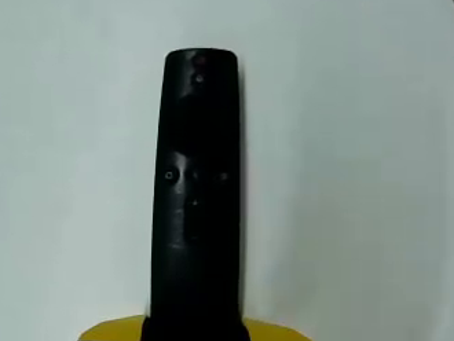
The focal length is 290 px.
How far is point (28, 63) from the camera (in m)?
0.161
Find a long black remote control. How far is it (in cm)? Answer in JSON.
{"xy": [196, 211], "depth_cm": 11.5}
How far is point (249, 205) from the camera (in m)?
0.134
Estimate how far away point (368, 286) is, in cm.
12.2
